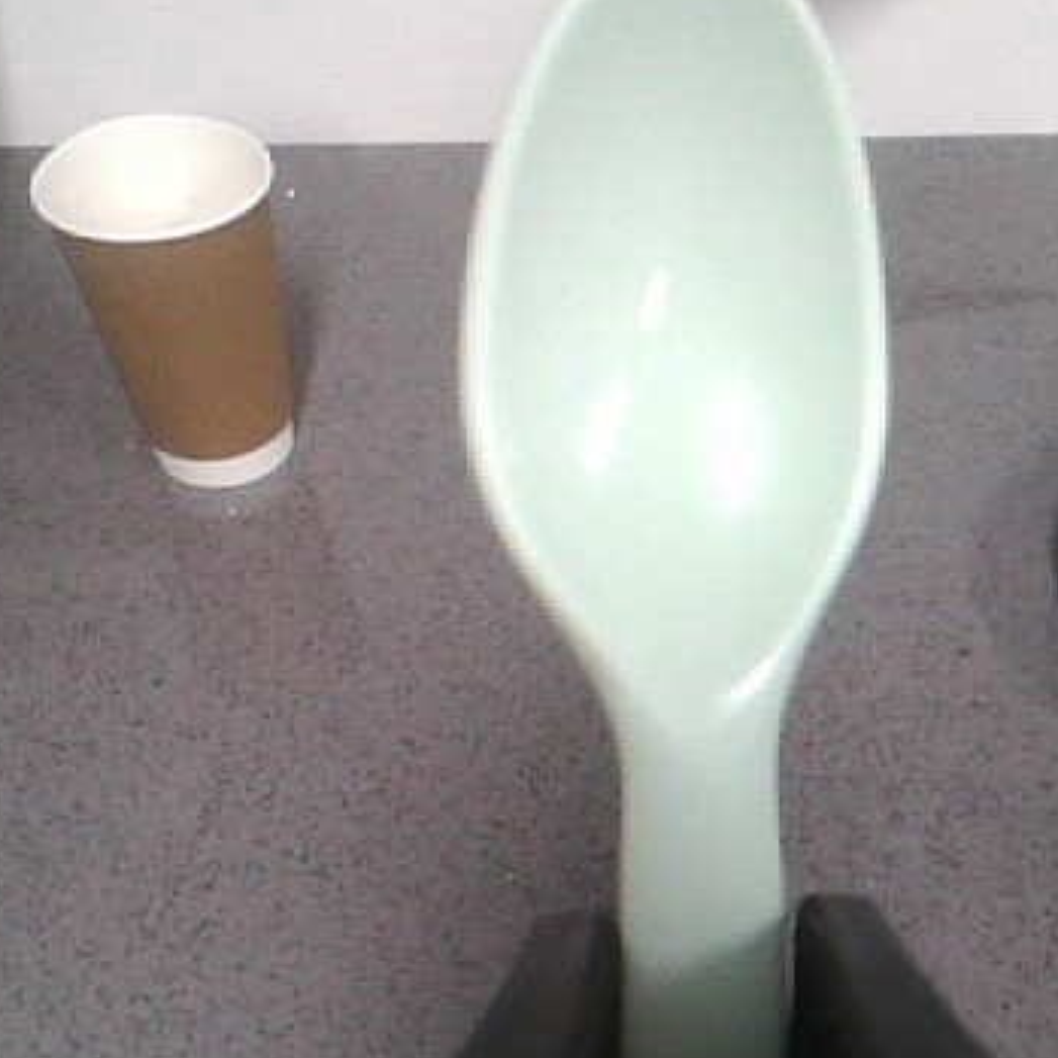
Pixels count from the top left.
Does moving the brown paper cup to the image centre require decreasing its x-coordinate?
Answer:
no
If an object sitting exactly at the photo's centre swapped places with the brown paper cup, which way would that object move, right or left?
Answer:
left
